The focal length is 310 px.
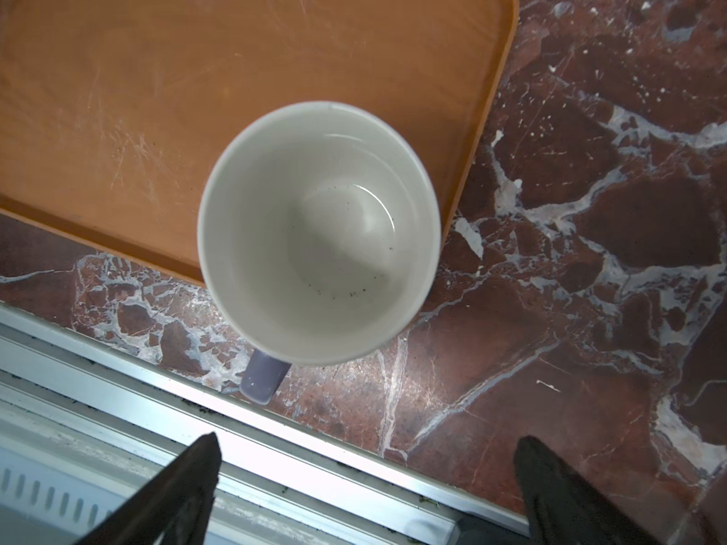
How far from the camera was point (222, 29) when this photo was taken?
189 millimetres

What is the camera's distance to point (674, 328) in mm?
197

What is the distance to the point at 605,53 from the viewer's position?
18.6cm

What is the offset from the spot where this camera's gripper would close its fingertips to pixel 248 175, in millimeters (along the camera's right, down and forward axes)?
(-43, -86, 25)

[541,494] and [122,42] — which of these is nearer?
[541,494]

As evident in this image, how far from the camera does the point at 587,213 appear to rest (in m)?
0.193

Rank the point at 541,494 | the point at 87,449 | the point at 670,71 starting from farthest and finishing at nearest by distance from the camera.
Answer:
1. the point at 87,449
2. the point at 670,71
3. the point at 541,494

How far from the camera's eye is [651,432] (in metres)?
0.202

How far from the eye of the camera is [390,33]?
0.186 m

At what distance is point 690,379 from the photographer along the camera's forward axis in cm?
19.9

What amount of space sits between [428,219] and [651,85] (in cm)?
19.2

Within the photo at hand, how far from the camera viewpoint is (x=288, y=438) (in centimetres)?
20.9

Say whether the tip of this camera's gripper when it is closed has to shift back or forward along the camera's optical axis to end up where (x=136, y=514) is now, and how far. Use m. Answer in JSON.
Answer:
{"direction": "back", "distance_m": 0.030}

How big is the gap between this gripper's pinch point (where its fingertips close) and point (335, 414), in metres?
0.122

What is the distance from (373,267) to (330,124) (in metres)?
0.095

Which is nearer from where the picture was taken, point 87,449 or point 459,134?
point 459,134

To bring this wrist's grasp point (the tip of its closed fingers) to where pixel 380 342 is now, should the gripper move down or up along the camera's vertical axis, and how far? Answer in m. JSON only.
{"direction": "up", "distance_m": 0.027}

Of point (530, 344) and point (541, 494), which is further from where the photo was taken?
point (530, 344)

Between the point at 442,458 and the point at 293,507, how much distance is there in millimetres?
108

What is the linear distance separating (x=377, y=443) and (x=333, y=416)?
1.38 inches

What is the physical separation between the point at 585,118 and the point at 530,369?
0.495 ft

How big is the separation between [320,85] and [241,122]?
53 mm

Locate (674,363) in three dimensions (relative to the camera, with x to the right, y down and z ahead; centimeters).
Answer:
(20.1, 5.5, 19.8)

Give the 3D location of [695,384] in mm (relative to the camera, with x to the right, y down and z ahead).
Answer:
(215, 68, 199)

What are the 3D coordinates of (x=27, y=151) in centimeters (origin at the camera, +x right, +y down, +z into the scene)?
(-21.6, -7.3, 19.8)

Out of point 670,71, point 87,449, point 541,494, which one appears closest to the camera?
point 541,494

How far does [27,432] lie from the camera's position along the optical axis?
8.38 inches
